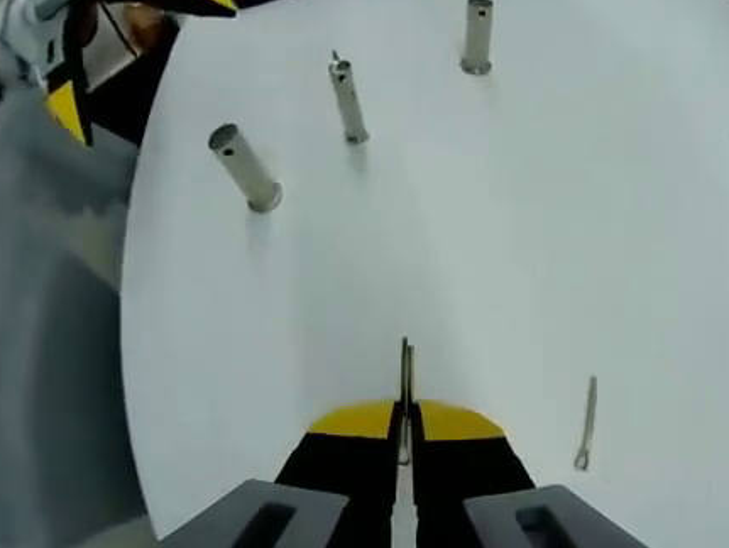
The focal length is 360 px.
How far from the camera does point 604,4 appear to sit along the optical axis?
0.27 meters

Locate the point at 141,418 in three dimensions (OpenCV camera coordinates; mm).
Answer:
(-154, 101, 197)

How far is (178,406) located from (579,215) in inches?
11.04

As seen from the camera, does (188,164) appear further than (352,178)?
Yes

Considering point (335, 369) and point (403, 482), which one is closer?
point (403, 482)

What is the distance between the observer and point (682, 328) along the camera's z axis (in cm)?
15.5

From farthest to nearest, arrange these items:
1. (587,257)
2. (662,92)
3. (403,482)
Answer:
1. (662,92)
2. (587,257)
3. (403,482)

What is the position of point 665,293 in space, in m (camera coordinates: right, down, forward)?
(0.185, 0.017, 0.165)

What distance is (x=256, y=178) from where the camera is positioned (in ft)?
0.68

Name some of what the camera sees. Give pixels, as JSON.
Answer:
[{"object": "cotter pin", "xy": [406, 369]}]

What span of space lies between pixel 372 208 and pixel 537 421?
0.513ft

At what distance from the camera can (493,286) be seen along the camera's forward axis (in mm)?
189

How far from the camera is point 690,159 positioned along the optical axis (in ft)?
0.62

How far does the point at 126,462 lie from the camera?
19.9 centimetres

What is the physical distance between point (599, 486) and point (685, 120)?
1.009 ft

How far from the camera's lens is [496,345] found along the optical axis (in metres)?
0.18

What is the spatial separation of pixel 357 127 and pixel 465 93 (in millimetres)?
92

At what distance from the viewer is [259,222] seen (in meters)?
0.23
